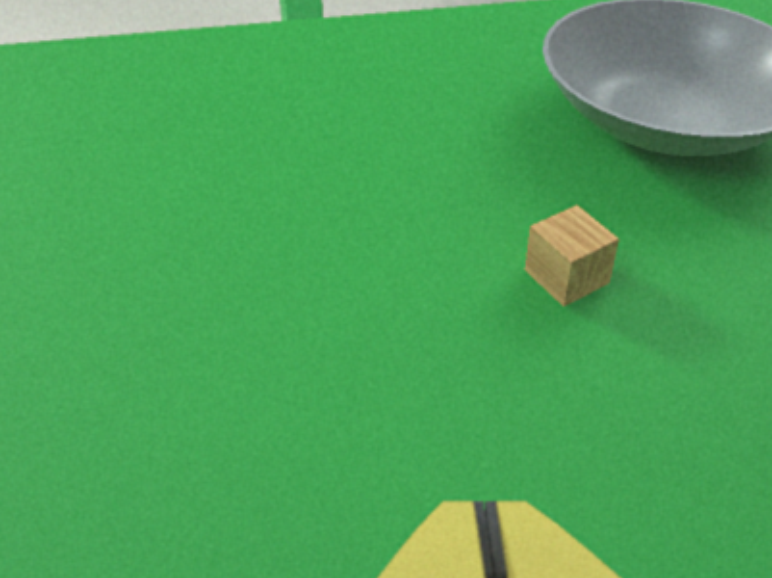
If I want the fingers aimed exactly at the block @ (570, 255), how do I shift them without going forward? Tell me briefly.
5.2 centimetres to the right and 1.8 centimetres up, roughly.

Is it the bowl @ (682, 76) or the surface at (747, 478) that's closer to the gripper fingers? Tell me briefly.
the surface at (747, 478)

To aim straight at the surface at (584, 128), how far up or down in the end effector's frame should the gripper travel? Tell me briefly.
Estimate: 7.2 centimetres up.

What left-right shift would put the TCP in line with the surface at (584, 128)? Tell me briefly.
From here, 8.3 centimetres to the right.

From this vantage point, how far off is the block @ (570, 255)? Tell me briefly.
Its depth is about 37.1 centimetres.

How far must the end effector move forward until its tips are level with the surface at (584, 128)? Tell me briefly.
That'd be 35.1 centimetres.

